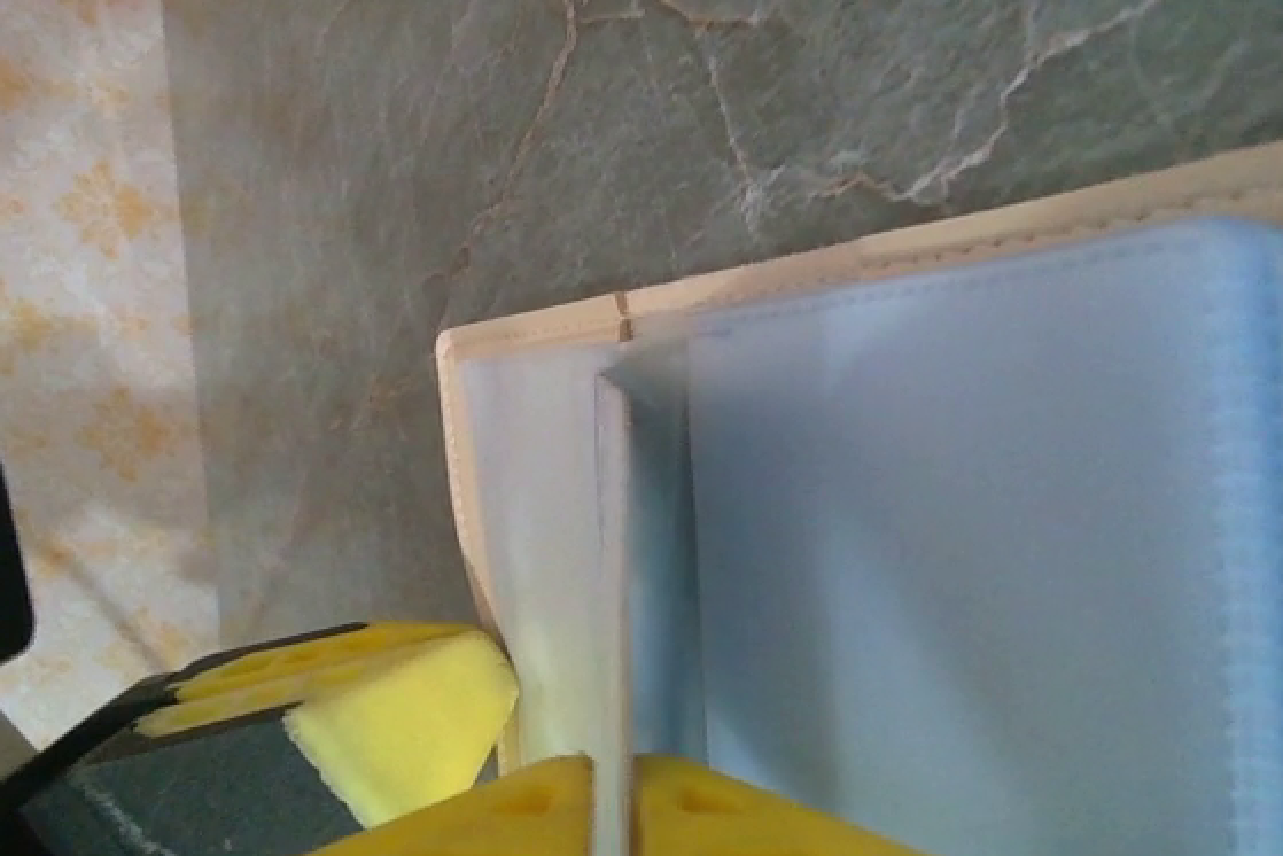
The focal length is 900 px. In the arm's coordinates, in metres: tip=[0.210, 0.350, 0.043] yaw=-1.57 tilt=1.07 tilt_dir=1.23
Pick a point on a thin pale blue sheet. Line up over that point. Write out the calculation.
Thin pale blue sheet: pixel (646, 584)
Spot straight below the gripper: (793, 744)
Error right in the image ≈ -0.025 m
Error up in the image ≈ 0.014 m
Image right, in the arm's axes = (cos(yaw), sin(yaw)) = (cos(-1.57), sin(-1.57)) = (0.001, -1.000)
Image up, in the arm's axes = (-sin(yaw), cos(yaw)) = (1.000, 0.001)
Move = error right * image right + error up * image up = -0.025 * (0.001, -1.000) + 0.014 * (1.000, 0.001) = (0.014, 0.025) m
Target = tip + move = (0.210, 0.350) + (0.014, 0.025) = (0.224, 0.375) m
Length of the move = sqrt(0.014^2 + 0.025^2) = 0.029 m
Lined up already (within 0.02 m)? 0.029 >= 0.02, so no
